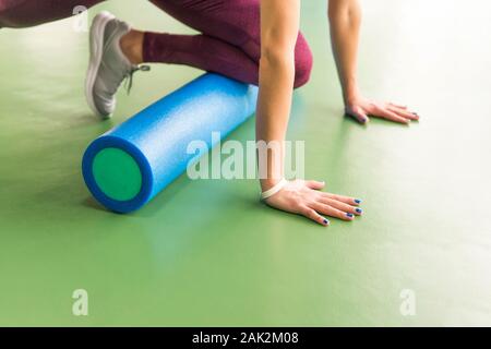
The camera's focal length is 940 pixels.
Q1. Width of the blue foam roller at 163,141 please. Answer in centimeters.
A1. Maybe 14.0 centimeters.

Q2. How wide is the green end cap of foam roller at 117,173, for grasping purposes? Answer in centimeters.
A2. Looks like 10.9 centimeters.

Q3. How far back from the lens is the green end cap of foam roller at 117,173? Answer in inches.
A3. Depth: 70.8 inches.

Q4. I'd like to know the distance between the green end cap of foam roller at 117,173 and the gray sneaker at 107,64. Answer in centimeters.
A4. About 44.5 centimeters, straight-line.

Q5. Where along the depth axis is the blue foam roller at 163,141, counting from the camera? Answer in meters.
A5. Approximately 1.820 meters.

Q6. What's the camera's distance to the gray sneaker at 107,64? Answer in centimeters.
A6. Estimated at 215.9 centimeters.

